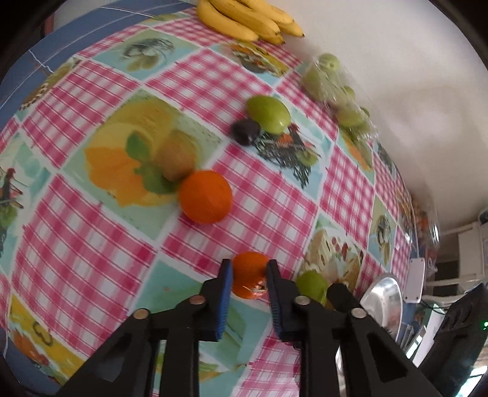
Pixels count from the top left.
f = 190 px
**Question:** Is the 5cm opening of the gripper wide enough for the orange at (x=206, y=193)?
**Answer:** yes

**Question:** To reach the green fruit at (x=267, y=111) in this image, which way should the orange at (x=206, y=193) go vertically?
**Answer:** up

